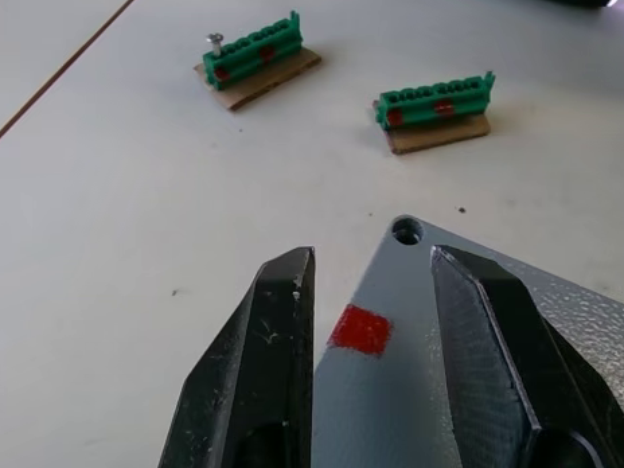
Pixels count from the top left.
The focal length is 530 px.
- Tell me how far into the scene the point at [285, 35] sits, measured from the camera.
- 23.0 centimetres
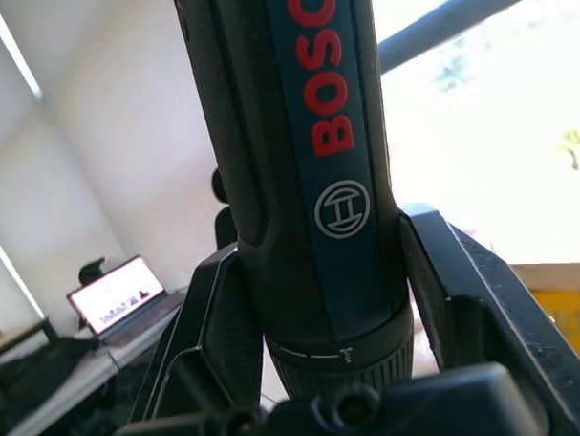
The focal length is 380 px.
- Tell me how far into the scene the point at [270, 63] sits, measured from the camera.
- 5.8 centimetres
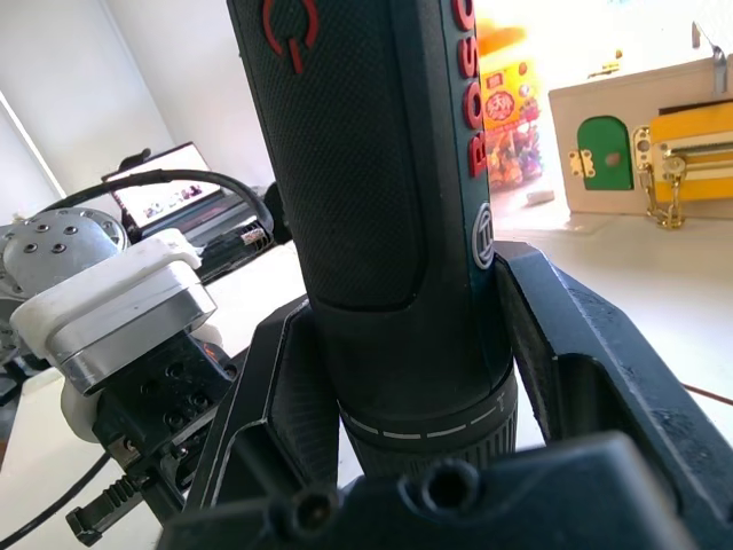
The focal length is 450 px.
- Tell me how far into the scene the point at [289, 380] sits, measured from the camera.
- 7.1 centimetres
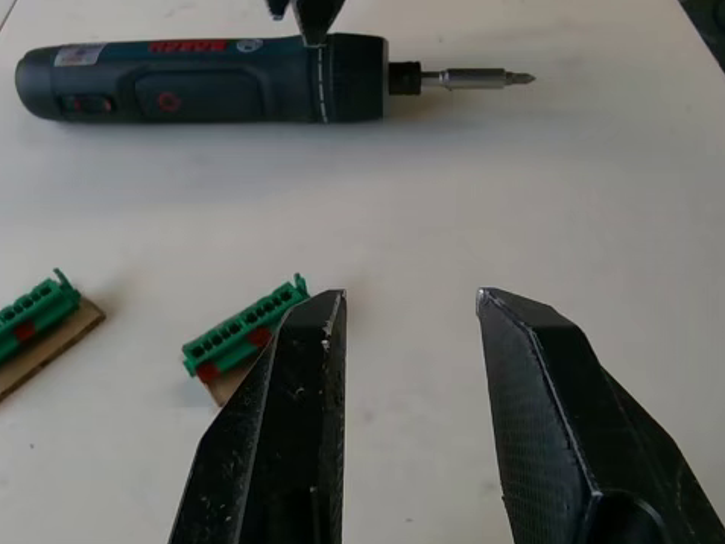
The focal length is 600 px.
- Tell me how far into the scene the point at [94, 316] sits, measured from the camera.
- 22.2 centimetres
